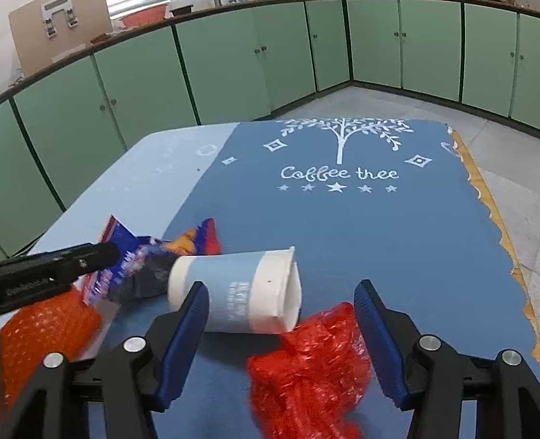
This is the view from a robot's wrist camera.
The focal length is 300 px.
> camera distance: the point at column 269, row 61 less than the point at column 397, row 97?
Yes.
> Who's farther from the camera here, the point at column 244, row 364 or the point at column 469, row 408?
point at column 244, row 364
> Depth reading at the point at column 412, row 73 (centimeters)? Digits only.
172.9
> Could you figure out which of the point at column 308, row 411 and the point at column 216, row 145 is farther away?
point at column 216, row 145
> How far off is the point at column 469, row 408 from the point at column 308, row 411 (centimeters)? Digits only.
10.9
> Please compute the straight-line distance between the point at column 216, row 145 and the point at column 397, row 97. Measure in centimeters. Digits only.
193.2
